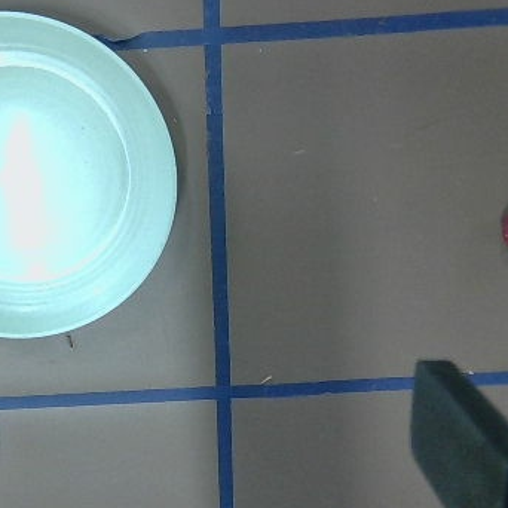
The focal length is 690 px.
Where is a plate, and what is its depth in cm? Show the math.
Position in the image: (11, 173)
Edges: (10, 12), (10, 336)
Apparent size = 336 - 12 = 324 px
Physical size ≈ 19.6 cm
Distance from the camera = focal length × physical size / apparent size = 690 × 19.6 / 324 = 41.7 cm
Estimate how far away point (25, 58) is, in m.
0.405
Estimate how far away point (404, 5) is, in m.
0.404
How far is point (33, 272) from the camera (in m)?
0.442
